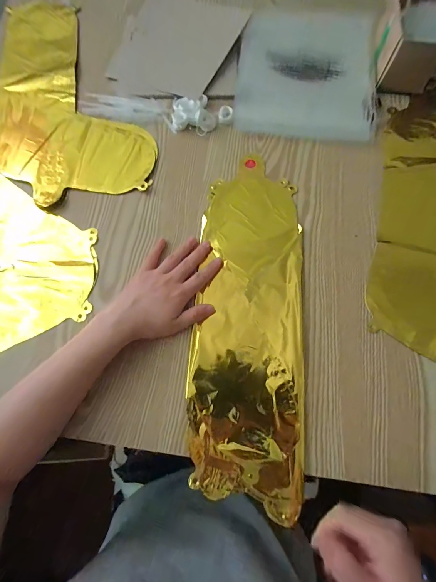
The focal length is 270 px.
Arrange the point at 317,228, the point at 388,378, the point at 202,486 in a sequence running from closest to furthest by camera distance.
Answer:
the point at 202,486 < the point at 388,378 < the point at 317,228

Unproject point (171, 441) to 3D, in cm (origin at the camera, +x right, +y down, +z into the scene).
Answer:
(-5.2, 17.0, 30.7)

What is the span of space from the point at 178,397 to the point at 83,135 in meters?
0.416

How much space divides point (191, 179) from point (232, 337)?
237 millimetres

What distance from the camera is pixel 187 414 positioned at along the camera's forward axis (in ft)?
1.028

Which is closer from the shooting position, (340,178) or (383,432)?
(383,432)

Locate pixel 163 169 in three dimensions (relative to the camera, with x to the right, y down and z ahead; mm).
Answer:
(-81, -179, 401)

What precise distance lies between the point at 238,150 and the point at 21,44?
1.445ft

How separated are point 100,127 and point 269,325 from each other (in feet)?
1.313

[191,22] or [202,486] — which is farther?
[191,22]

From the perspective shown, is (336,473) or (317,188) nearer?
(336,473)

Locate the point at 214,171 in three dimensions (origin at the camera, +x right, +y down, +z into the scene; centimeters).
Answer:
(-0.5, -17.7, 40.2)

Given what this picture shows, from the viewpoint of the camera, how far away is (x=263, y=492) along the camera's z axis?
0.925 feet

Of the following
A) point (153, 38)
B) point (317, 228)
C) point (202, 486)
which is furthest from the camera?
point (153, 38)

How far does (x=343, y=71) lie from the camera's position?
431 millimetres

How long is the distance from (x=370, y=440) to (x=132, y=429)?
0.269 meters

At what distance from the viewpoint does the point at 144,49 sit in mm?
478

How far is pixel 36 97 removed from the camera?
440 mm

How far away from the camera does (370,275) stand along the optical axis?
34.8 centimetres

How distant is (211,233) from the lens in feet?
1.218

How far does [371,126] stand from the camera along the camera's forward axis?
1.329 ft

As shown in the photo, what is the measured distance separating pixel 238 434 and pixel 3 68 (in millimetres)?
676

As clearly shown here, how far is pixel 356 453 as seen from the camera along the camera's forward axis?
0.299 m
